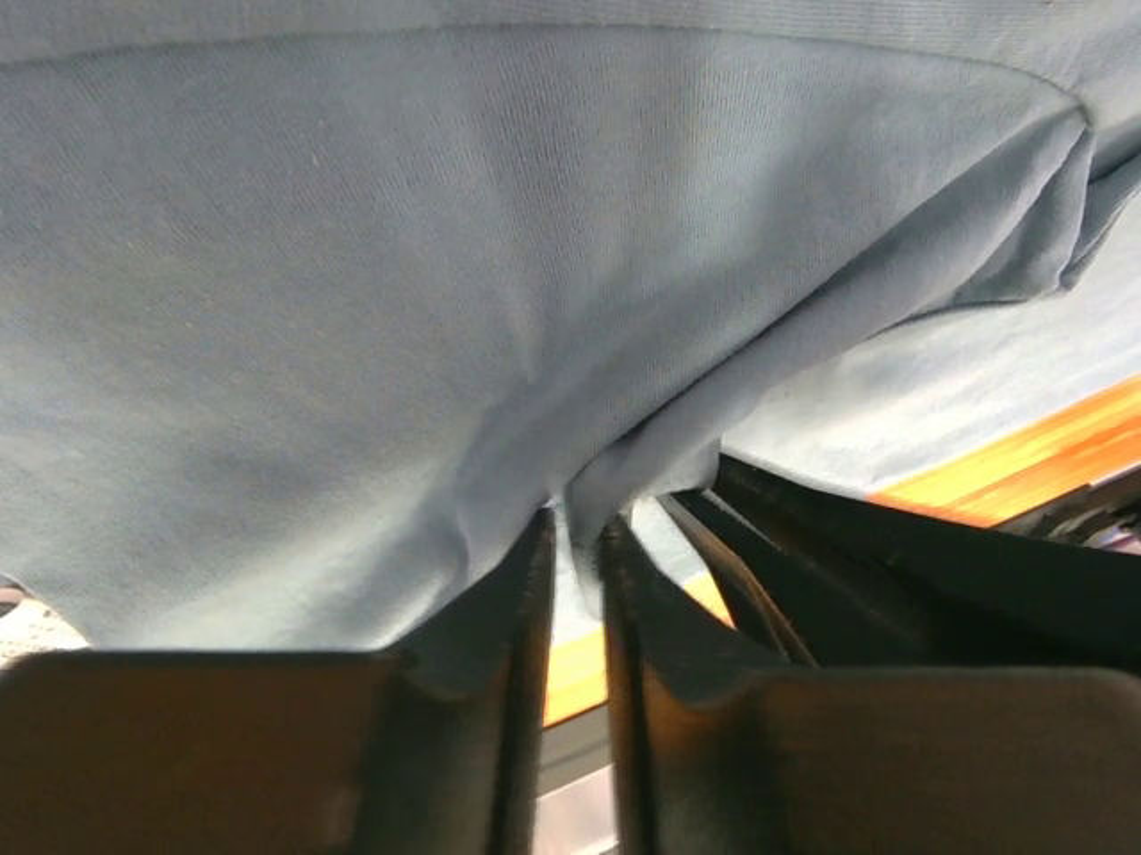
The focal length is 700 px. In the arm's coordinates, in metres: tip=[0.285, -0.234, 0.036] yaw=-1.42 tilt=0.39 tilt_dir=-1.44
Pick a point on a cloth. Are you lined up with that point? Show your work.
Cloth: at (378, 276)
Where the gripper would land: (555, 481)
Offset right in the image ~ -0.026 m
Offset up in the image ~ 0.058 m
Image right, in the arm's axes = (cos(yaw), sin(yaw)) = (cos(-1.42), sin(-1.42)) = (0.150, -0.989)
Image up, in the arm's axes = (-sin(yaw), cos(yaw)) = (0.989, 0.150)
Move = offset right * image right + offset up * image up = -0.026 * (0.150, -0.989) + 0.058 * (0.989, 0.150) = (0.053, 0.034) m
Goal = tip + move = (0.285, -0.234) + (0.053, 0.034) = (0.338, -0.200) m
Distance to move = sqrt(0.053**2 + 0.034**2) = 0.063 m
Lined up (within 0.02 m)? 0.063 >= 0.02, so no
